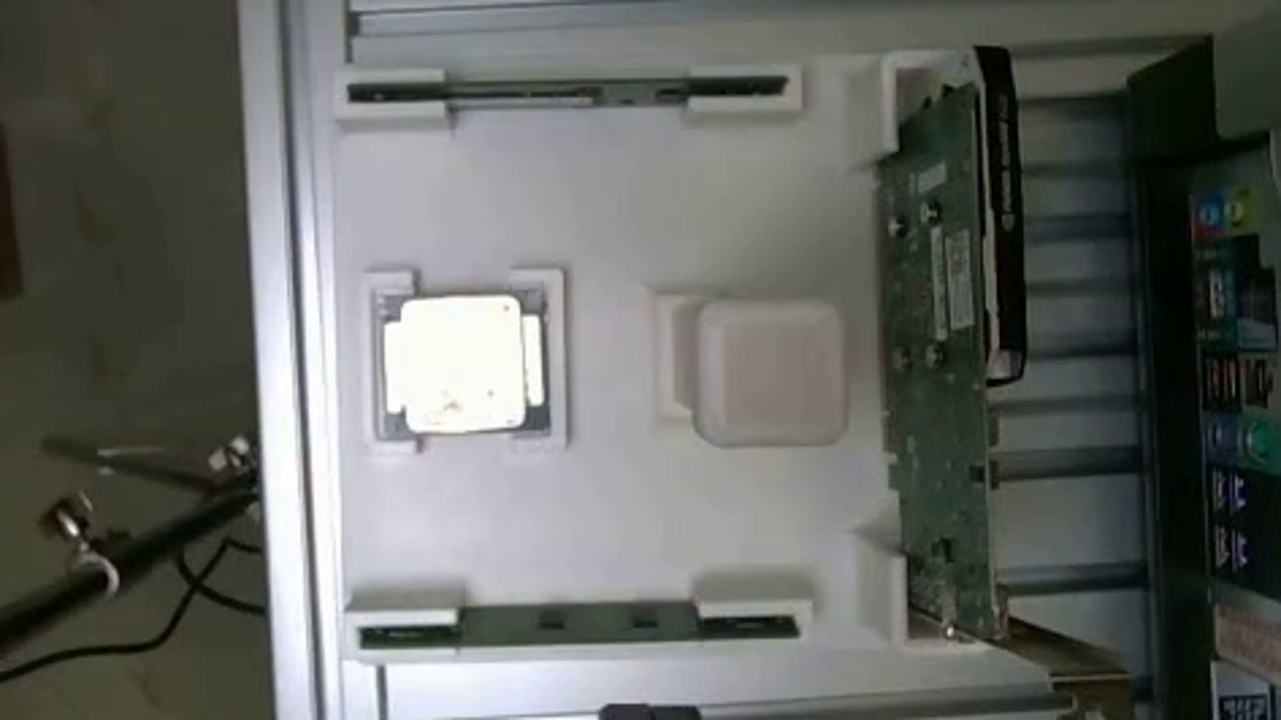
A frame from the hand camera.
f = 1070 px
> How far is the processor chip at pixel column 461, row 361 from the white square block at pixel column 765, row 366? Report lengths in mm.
~147 mm
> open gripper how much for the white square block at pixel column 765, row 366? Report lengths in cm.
roughly 2.9 cm
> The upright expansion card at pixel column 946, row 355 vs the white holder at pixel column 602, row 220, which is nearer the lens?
The closer one is the upright expansion card.
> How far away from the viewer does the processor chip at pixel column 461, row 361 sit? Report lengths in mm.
About 334 mm from the camera.
